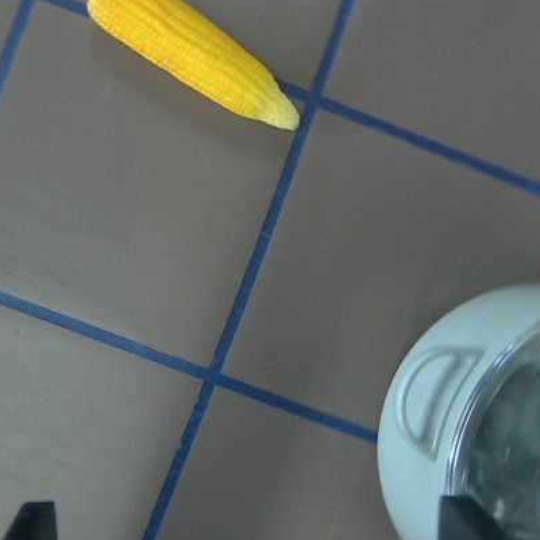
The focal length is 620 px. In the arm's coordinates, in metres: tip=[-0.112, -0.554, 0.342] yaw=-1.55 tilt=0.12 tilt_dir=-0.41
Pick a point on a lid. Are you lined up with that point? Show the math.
Lid: pixel (536, 454)
Going straight down, the gripper lands at: (187, 363)
Error right in the picture ≈ 0.270 m
Error up in the picture ≈ -0.072 m
Picture right, in the arm's axes = (cos(yaw), sin(yaw)) = (cos(-1.55), sin(-1.55)) = (0.021, -1.000)
Picture up, in the arm's axes = (-sin(yaw), cos(yaw)) = (1.000, 0.021)
Move = error right × picture right + error up × picture up = 0.270 × (0.021, -1.000) + (-0.072) × (1.000, 0.021) = (-0.066, -0.272) m
New position = tip + move = (-0.112, -0.554) + (-0.066, -0.272) = (-0.178, -0.826) m
Distance to move = √((-0.066)² + (-0.272)²) = 0.280 m
Lined up (within 0.02 m)? 0.280 ≥ 0.02, so no
